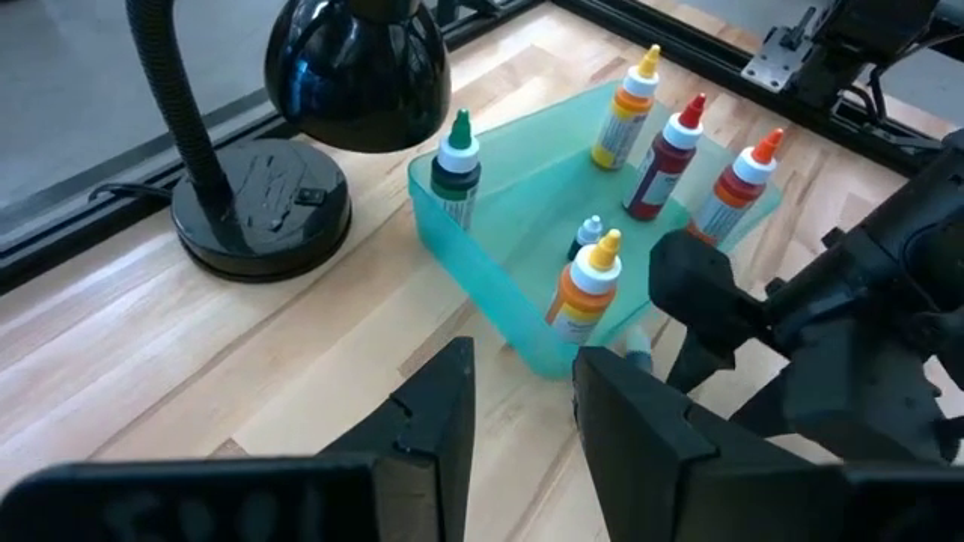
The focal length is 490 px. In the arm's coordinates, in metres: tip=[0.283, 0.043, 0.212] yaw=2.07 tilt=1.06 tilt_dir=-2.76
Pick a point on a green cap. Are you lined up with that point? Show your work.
Green cap: at (460, 137)
Going straight down, the gripper lands: below the image
Offset right in the image ≈ -0.008 m
Offset up in the image ≈ 0.224 m
Image right, in the arm's axes = (cos(yaw), sin(yaw)) = (cos(2.07), sin(2.07)) = (-0.479, 0.878)
Image up, in the arm's axes = (-sin(yaw), cos(yaw)) = (-0.878, -0.479)
Move = offset right * image right + offset up * image up = -0.008 * (-0.479, 0.878) + 0.224 * (-0.878, -0.479) = (-0.193, -0.114) m
Target = tip + move = (0.283, 0.043) + (-0.193, -0.114) = (0.090, -0.071) m
Length of the move = sqrt((-0.193)^2 + (-0.114)^2) = 0.224 m
Lined up (within 0.02 m)? 0.224 >= 0.02, so no
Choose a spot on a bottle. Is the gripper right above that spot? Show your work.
Bottle: at (671, 152)
Going straight down, the gripper lands: below the image
Offset right in the image ≈ 0.163 m
Offset up in the image ≈ 0.269 m
Image right, in the arm's axes = (cos(yaw), sin(yaw)) = (cos(2.07), sin(2.07)) = (-0.479, 0.878)
Image up, in the arm's axes = (-sin(yaw), cos(yaw)) = (-0.878, -0.479)
Move = offset right * image right + offset up * image up = 0.163 * (-0.479, 0.878) + 0.269 * (-0.878, -0.479) = (-0.314, 0.014) m
Target = tip + move = (0.283, 0.043) + (-0.314, 0.014) = (-0.031, 0.057) m
Length of the move = sqrt((-0.314)^2 + 0.014^2) = 0.314 m
Lined up (within 0.02 m)? 0.314 >= 0.02, so no
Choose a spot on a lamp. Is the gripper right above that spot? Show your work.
Lamp: at (356, 65)
Going straight down, the gripper lands: below the image
Offset right in the image ≈ -0.077 m
Offset up in the image ≈ 0.225 m
Image right, in the arm's axes = (cos(yaw), sin(yaw)) = (cos(2.07), sin(2.07)) = (-0.479, 0.878)
Image up, in the arm's axes = (-sin(yaw), cos(yaw)) = (-0.878, -0.479)
Move = offset right * image right + offset up * image up = -0.077 * (-0.479, 0.878) + 0.225 * (-0.878, -0.479) = (-0.161, -0.175) m
Target = tip + move = (0.283, 0.043) + (-0.161, -0.175) = (0.122, -0.132) m
Length of the move = sqrt((-0.161)^2 + (-0.175)^2) = 0.238 m
Lined up (within 0.02 m)? 0.238 >= 0.02, so no
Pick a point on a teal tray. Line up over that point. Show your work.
Teal tray: at (544, 187)
Going straight down, the gripper lands: below the image
Offset right in the image ≈ 0.083 m
Offset up in the image ≈ 0.296 m
Image right, in the arm's axes = (cos(yaw), sin(yaw)) = (cos(2.07), sin(2.07)) = (-0.479, 0.878)
Image up, in the arm's axes = (-sin(yaw), cos(yaw)) = (-0.878, -0.479)
Move = offset right * image right + offset up * image up = 0.083 * (-0.479, 0.878) + 0.296 * (-0.878, -0.479) = (-0.300, -0.069) m
Target = tip + move = (0.283, 0.043) + (-0.300, -0.069) = (-0.017, -0.026) m
Length of the move = sqrt((-0.300)^2 + (-0.069)^2) = 0.308 m
Lined up before the move (within 0.02 m)? 0.308 >= 0.02, so no
